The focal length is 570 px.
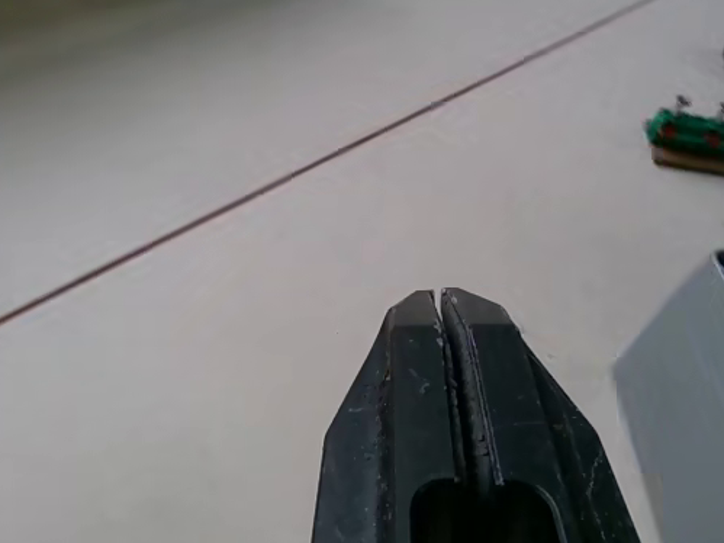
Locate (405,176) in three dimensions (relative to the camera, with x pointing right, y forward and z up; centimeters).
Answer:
(1.7, 22.4, 3.7)

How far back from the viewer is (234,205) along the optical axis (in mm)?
201

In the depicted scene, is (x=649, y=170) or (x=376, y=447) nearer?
(x=376, y=447)

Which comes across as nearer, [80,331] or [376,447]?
[376,447]

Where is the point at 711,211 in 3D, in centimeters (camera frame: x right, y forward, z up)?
(15.0, 23.7, 2.6)

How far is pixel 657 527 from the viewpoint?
150 mm

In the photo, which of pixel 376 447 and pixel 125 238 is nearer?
pixel 376 447

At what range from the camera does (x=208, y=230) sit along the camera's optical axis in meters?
0.193

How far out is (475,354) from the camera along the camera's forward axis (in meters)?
0.072

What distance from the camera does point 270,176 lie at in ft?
0.697

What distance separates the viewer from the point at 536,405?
0.066m

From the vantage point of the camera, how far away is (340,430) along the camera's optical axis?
69 millimetres

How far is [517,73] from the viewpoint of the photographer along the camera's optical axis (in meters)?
0.283

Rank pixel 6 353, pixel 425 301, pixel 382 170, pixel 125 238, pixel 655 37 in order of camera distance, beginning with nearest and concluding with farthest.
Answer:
pixel 425 301
pixel 6 353
pixel 125 238
pixel 382 170
pixel 655 37

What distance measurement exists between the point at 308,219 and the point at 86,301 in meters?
0.075

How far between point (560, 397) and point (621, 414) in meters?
0.120

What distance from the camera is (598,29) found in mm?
325

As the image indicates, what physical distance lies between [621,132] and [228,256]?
0.193 m

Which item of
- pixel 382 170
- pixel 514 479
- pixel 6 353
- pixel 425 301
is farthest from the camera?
pixel 382 170

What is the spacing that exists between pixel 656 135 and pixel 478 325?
0.222 meters

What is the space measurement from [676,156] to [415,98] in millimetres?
122

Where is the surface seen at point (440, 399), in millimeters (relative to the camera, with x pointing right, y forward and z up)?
(9, 67, -15)
